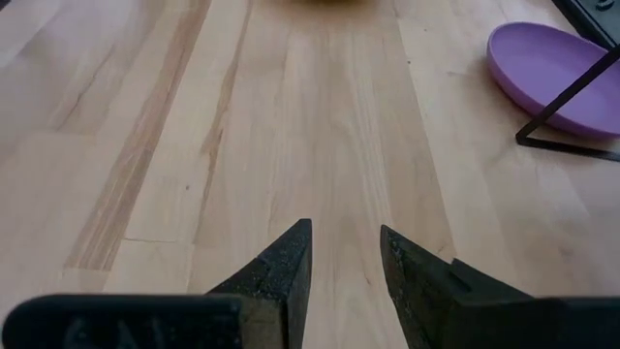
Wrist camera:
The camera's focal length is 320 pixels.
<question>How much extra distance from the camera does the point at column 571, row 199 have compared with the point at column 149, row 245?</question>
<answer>7.9 centimeters</answer>
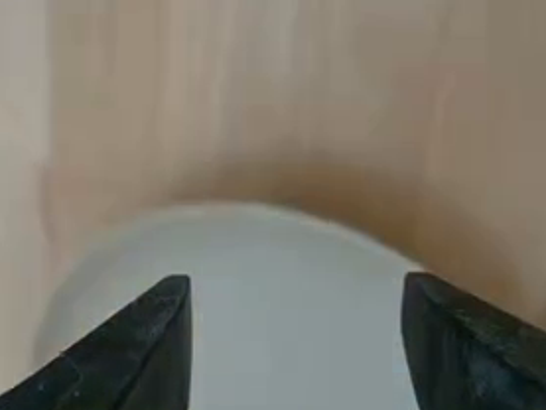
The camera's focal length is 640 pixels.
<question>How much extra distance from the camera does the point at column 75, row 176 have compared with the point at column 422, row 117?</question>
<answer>4.3 centimeters</answer>
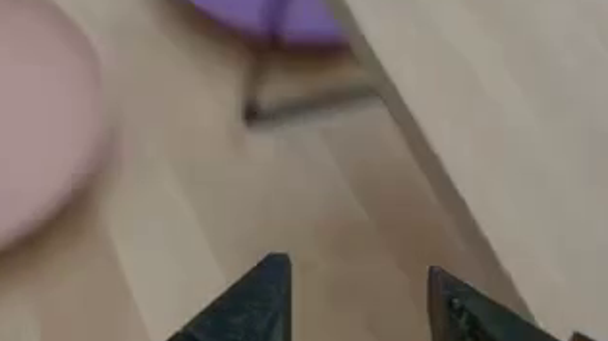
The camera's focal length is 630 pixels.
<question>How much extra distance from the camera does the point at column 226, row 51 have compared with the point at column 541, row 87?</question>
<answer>16.6 centimeters</answer>
